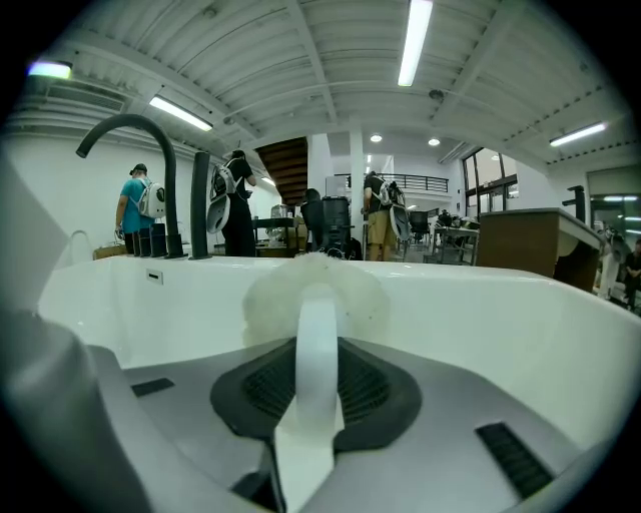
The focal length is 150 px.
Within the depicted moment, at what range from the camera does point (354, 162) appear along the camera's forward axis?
2.279 meters

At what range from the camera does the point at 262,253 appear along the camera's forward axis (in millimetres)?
2833

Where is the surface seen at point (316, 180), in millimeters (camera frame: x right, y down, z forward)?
(-48, -1724, 3048)

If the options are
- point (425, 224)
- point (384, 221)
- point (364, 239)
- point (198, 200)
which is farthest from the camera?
point (425, 224)

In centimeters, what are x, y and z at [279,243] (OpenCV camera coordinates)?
(-75.1, -31.3, 282.3)

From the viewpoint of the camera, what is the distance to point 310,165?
2.695 m

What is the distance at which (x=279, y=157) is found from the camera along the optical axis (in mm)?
3208

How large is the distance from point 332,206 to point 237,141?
8.748 feet

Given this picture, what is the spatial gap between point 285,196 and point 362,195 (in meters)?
2.820

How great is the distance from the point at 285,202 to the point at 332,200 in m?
2.312

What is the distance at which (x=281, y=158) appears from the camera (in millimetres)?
3250

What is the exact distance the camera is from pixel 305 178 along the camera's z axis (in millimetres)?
3715

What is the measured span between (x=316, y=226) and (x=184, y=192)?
125.23 inches

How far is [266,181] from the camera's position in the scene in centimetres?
474.4

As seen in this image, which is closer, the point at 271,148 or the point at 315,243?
the point at 315,243

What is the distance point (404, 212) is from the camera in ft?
5.285

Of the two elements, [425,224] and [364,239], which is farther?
[425,224]
